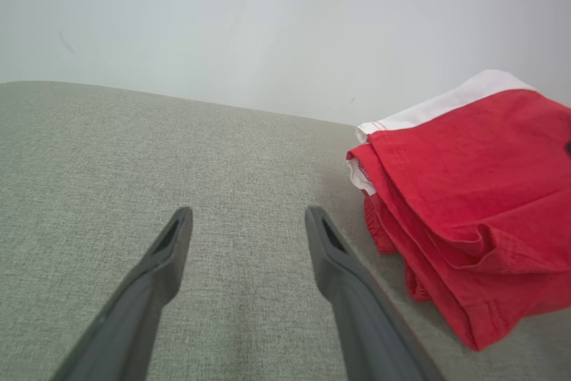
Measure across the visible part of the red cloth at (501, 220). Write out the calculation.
Physical size ≈ 14.9 cm
Opposite edges: (466, 103), (530, 314)
Size in pixels = √((530 − 466)² + (314 − 103)²) = 220 px
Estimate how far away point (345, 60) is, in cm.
54.4
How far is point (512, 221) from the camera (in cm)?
15.7
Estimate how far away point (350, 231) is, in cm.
21.7
